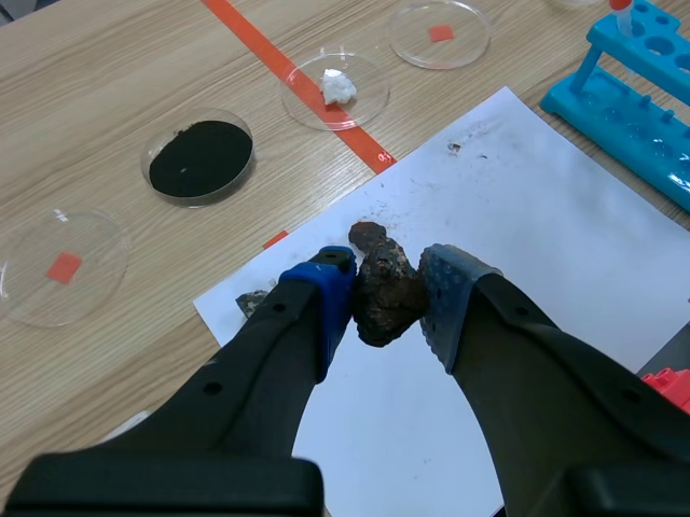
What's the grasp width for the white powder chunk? Approximately 27 millimeters.
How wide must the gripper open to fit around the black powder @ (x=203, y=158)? Approximately 79 millimeters.
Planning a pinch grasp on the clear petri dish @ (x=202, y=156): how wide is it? Approximately 95 millimeters.
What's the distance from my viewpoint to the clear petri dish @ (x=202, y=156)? Approximately 335 millimeters.
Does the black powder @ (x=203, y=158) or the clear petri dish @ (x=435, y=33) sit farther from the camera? The clear petri dish.
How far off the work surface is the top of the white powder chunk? Approximately 15 millimeters.
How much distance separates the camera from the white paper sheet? Approximately 243 millimeters.
